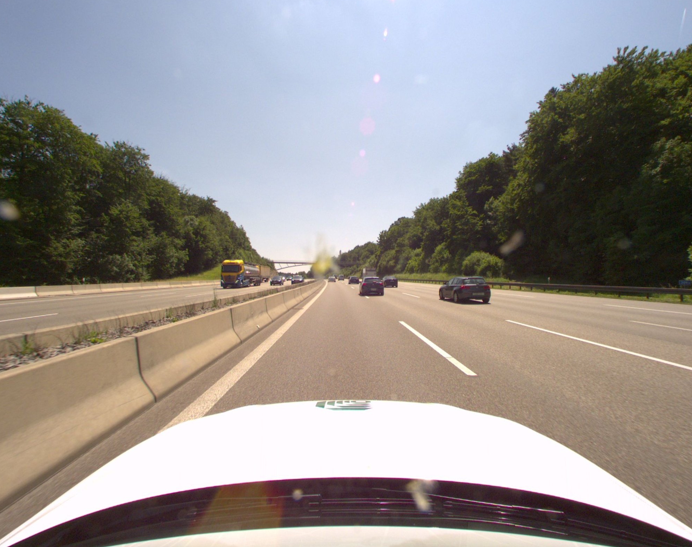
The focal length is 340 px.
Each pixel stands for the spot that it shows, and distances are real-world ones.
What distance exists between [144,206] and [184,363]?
75538 mm

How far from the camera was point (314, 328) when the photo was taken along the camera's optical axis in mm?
9761

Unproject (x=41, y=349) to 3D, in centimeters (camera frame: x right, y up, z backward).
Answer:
(-389, -96, -423)

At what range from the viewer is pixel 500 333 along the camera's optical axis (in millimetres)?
8742

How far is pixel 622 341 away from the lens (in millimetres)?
7575

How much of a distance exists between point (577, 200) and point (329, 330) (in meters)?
45.4

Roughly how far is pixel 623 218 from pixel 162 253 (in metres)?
73.3

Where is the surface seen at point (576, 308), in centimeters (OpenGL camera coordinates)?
(1030, -152, -1540)

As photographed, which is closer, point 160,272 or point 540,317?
point 540,317

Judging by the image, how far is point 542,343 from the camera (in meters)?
7.46

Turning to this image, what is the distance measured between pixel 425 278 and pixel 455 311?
67.0m

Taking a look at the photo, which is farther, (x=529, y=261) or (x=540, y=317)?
(x=529, y=261)

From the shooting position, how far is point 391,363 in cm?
583

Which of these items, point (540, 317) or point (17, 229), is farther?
point (17, 229)

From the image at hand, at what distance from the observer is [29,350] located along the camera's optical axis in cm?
424

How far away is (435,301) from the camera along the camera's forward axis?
19.7 meters

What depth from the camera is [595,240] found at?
40.1 m

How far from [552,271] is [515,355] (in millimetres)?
51753

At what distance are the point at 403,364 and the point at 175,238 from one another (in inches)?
3082

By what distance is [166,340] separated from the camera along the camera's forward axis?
185 inches

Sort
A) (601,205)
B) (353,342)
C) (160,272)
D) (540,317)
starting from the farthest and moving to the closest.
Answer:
(160,272) → (601,205) → (540,317) → (353,342)

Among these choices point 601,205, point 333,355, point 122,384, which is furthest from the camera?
point 601,205

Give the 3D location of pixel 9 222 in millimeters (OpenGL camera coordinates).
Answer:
(-46702, 6871, -45755)
